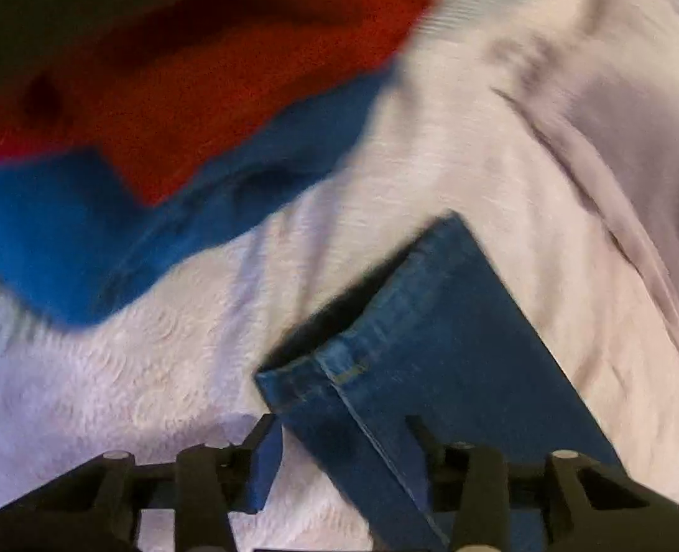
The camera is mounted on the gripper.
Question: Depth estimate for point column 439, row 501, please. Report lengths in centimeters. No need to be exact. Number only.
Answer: 10

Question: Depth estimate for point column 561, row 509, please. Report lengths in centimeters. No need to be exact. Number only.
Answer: 7

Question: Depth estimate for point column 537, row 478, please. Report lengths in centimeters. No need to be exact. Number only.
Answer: 9

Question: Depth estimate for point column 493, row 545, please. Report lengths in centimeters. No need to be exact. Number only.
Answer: 6

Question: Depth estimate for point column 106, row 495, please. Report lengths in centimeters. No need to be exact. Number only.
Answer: 7

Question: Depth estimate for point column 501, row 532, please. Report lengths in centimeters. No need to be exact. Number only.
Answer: 6

